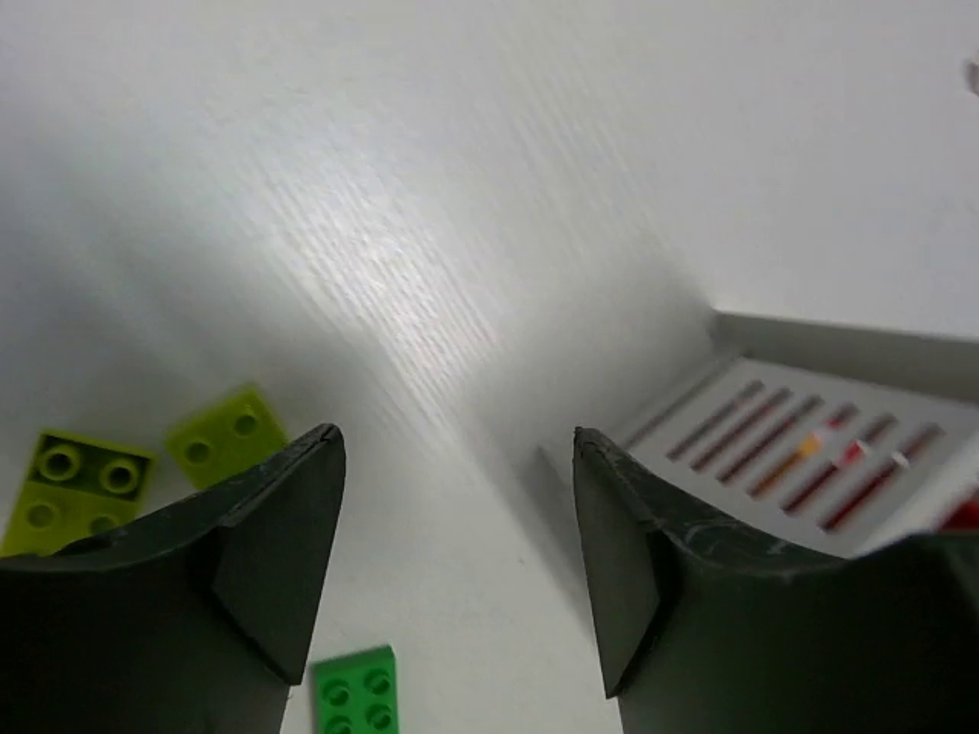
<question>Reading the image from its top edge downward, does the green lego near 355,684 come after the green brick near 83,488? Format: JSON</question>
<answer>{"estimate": "yes"}</answer>
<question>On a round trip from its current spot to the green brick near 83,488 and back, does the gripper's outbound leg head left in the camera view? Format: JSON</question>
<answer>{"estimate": "yes"}</answer>
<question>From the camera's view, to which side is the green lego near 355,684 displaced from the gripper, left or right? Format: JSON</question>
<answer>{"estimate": "left"}</answer>
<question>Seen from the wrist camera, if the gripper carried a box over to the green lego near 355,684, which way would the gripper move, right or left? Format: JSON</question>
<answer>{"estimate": "left"}</answer>
